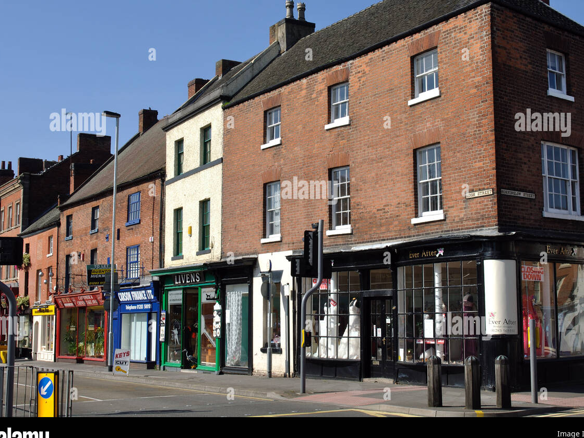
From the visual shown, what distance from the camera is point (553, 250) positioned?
1661 cm

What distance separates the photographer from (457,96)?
16809mm

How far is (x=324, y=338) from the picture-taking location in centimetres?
2030

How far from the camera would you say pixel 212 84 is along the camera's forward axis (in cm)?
3217

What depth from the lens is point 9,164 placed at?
59.5 meters

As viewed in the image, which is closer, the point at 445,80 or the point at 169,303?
the point at 445,80

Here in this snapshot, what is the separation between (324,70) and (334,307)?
7177 mm

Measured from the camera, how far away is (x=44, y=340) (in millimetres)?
41710

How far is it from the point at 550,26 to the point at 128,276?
69.5ft

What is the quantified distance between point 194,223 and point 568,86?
572 inches

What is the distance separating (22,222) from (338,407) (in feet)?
128

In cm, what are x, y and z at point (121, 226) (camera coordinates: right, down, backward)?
(-802, 37, -3265)

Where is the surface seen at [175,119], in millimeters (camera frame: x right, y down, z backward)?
(-4820, -4091, -28563)

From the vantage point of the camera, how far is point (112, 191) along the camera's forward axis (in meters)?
33.8

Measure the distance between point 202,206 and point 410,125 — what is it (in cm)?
1102

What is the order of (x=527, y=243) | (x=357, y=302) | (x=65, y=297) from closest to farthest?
(x=527, y=243) < (x=357, y=302) < (x=65, y=297)

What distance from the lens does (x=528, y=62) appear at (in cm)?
1702

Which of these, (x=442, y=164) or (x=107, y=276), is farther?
(x=107, y=276)

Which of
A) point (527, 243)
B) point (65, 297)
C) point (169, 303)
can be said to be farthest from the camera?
point (65, 297)

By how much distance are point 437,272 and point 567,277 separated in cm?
334

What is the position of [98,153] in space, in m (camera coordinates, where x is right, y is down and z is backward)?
(-13.35, -4.51, -48.02)

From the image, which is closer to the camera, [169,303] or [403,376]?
[403,376]

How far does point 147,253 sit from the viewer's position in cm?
3010
